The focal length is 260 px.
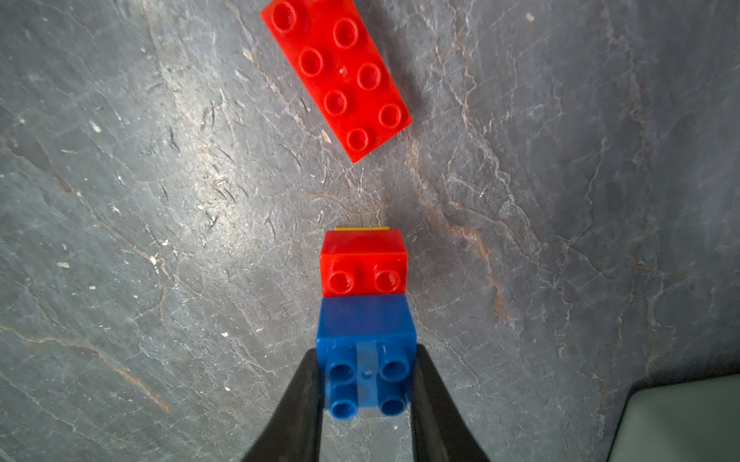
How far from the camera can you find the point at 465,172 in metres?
0.140

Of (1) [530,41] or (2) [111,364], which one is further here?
(2) [111,364]

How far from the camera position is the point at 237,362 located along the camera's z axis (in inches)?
7.49

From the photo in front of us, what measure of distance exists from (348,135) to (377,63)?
28mm

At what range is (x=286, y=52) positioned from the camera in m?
0.101

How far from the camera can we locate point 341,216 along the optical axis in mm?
148

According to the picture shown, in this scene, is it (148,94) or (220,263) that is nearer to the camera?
(148,94)

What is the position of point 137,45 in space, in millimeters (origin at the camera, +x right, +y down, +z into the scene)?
(-102, -74, 115)

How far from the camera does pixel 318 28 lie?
9.8cm

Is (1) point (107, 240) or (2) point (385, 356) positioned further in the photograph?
(1) point (107, 240)

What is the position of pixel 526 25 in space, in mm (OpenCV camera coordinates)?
(72, -82, 115)

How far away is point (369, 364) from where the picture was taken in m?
0.083

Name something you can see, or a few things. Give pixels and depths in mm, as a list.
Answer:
- blue brick (365, 328): 84 mm

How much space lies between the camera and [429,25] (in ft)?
0.376

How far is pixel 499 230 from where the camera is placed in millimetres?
154

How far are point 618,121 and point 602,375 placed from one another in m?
0.184

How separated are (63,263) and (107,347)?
2.54 inches

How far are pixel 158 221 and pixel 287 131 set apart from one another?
9.1cm
